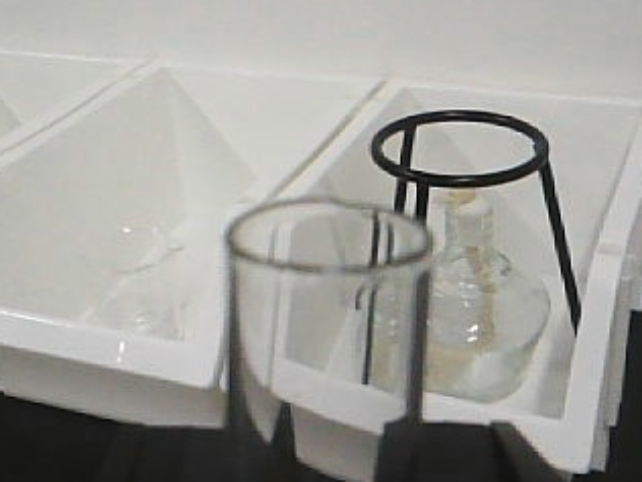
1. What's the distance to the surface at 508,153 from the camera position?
Roughly 49.5 cm.
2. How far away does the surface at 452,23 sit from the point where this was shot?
That's 56.3 cm.
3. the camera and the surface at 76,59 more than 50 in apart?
no
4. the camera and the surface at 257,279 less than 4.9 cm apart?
no
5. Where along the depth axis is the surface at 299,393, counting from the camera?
Looks like 10.3 cm.
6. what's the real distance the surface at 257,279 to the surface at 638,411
About 42.0 cm apart.
